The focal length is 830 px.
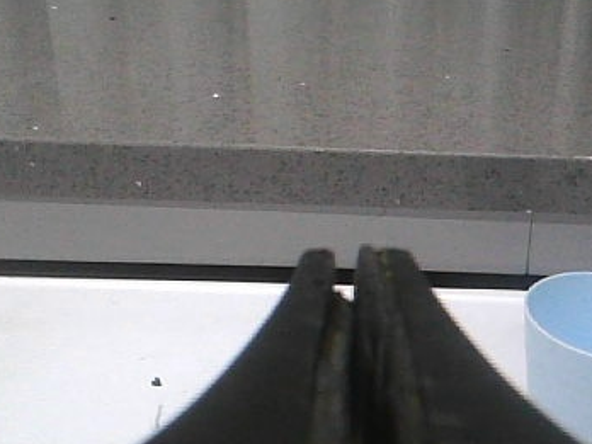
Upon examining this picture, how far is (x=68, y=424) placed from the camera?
1.444ft

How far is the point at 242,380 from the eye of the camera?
0.287 feet

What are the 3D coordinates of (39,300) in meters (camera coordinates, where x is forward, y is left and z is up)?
(0.553, 0.160, -0.048)

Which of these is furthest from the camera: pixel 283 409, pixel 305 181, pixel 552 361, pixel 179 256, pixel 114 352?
pixel 179 256

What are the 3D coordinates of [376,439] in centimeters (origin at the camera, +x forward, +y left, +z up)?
(9.2, -0.9, -2.3)

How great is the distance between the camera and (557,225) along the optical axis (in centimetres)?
54.1

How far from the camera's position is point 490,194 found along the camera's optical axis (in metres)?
0.53

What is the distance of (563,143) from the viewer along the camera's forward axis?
0.54 m

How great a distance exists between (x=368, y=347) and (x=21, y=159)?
18.96 inches

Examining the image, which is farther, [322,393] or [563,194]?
[563,194]

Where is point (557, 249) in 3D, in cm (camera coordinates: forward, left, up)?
(55.2, -17.4, -1.9)

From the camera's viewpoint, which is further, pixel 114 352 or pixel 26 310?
pixel 26 310

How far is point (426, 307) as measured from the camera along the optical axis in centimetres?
10.3

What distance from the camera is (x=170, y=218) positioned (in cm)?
56.1

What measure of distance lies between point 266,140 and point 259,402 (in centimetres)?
46.5

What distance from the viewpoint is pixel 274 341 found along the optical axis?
9.7 centimetres

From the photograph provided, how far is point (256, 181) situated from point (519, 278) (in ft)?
0.63

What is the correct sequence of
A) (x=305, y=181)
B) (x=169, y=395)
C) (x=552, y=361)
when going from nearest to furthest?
(x=552, y=361) < (x=169, y=395) < (x=305, y=181)

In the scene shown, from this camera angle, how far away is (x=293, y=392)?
0.274 ft

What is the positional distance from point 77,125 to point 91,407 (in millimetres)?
201

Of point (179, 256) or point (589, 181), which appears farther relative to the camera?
point (179, 256)

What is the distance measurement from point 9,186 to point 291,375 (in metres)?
0.51

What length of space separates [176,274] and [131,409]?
5.65 inches
